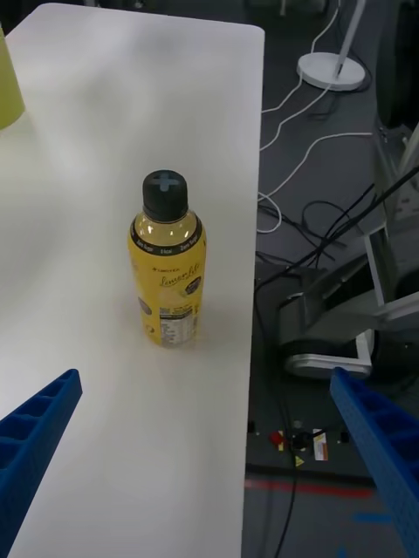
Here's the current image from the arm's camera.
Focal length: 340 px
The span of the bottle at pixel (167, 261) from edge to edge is 59 mm.
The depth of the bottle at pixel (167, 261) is 251 mm.
